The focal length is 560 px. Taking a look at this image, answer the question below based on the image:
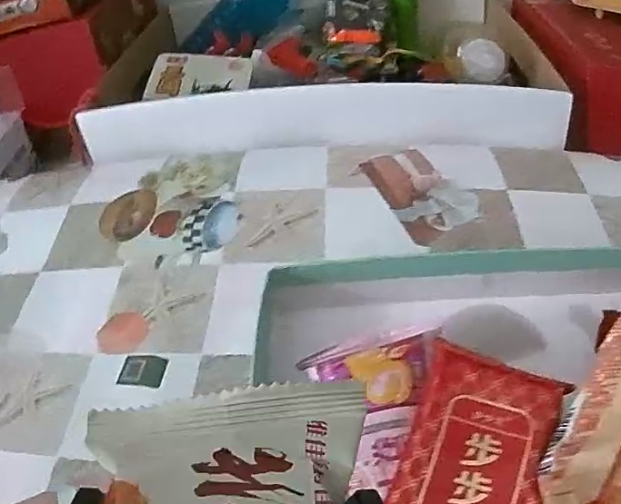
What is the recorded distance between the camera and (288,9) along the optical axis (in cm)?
63.1

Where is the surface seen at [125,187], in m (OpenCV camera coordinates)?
(-0.132, -0.049, 0.389)

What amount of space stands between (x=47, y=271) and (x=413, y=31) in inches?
19.58

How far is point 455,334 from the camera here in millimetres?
274

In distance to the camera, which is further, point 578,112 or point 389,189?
point 578,112

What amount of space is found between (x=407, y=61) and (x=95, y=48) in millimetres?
319

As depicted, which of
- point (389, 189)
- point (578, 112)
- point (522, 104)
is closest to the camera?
point (389, 189)

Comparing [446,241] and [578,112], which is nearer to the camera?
[446,241]

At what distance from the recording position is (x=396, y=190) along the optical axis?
0.362m

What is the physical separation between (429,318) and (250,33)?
1.468 feet

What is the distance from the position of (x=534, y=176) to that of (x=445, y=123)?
8.5 cm

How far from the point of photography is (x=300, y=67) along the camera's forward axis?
0.538 m

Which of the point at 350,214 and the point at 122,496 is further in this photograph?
the point at 350,214

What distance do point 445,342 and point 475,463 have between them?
52 mm

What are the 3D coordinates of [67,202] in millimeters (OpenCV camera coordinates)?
(-175, -41, 384)

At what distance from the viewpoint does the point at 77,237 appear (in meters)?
0.355

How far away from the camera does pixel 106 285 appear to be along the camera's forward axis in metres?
0.319

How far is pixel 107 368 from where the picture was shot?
273mm

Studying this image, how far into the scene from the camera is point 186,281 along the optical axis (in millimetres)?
318

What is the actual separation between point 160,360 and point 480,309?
169 millimetres

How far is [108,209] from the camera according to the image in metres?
0.372

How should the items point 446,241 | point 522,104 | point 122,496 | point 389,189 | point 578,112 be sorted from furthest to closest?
1. point 578,112
2. point 522,104
3. point 389,189
4. point 446,241
5. point 122,496

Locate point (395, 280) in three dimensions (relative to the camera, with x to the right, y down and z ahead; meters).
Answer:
(0.043, 0.014, 0.285)
